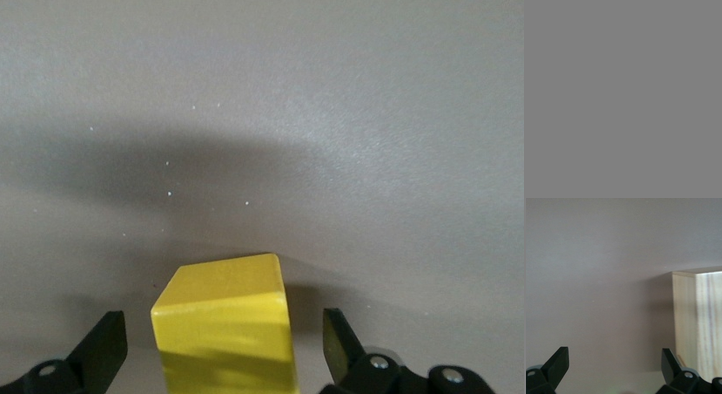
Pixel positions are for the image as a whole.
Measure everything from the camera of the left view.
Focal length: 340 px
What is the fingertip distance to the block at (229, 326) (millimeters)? The block at (229, 326) lies roughly 44 millimeters from the fingertips.
